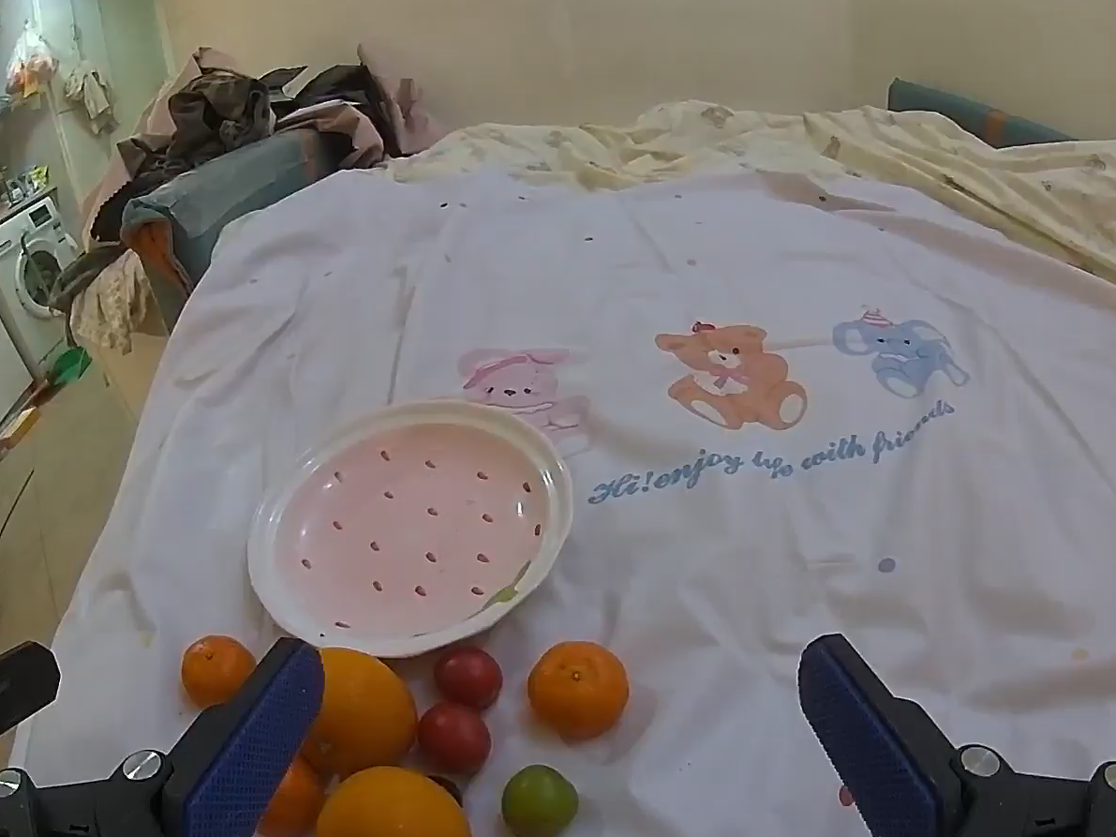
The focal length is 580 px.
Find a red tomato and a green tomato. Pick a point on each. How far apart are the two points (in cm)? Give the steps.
Red tomato: pixel (468, 676), depth ≈ 25.6 cm
Green tomato: pixel (541, 803), depth ≈ 20.3 cm
Gap in the image plane ≈ 5.1 cm
Depth gap = 25.6 - 20.3 = 5.3 cm
Straight-line distance = √(gap in the image plane² + depth gap²) = √(5.1² + 5.3²) = 7.4 cm
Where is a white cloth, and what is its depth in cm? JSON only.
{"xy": [1051, 541], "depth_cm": 26.0}
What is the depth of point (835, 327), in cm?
45.6
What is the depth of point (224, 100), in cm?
65.8
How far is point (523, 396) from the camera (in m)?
0.433
